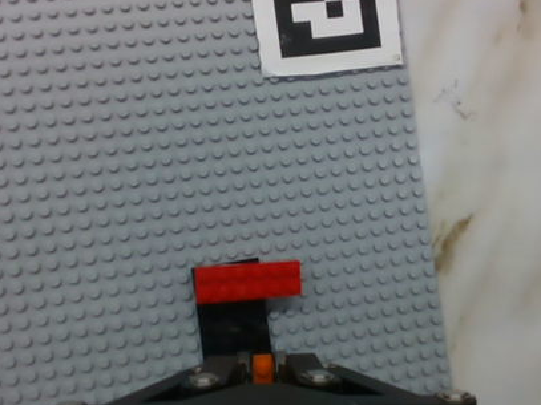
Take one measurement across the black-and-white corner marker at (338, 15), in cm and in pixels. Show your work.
Physical size ≈ 7.0 cm
Edge pixels: (255, 21), (396, 12)
Apparent size = sqrt((396 - 255)^2 + (21 - 12)^2) = 141 px
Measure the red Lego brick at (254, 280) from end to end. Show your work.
Physical size ≈ 4.8 cm
Edge pixels: (194, 286), (299, 277)
Apparent size = sqrt((299 - 194)^2 + (286 - 277)^2) = 105 px
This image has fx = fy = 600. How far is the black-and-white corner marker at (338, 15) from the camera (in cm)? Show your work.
Depth = focal length * physical size / apparent size = 600 * 7.0 / 141 = 29.8 cm
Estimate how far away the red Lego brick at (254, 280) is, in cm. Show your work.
Depth = focal length * physical size / apparent size = 600 * 4.8 / 105 = 27.4 cm
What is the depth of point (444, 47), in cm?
30.3
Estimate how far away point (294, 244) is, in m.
0.288
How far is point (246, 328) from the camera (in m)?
0.281
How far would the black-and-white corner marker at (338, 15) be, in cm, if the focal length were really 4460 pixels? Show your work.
Depth = focal length * physical size / apparent size = 4460 * 7.0 / 141 = 221.4 cm
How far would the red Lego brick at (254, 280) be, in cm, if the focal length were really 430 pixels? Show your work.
Depth = focal length * physical size / apparent size = 430 * 4.8 / 105 = 19.7 cm
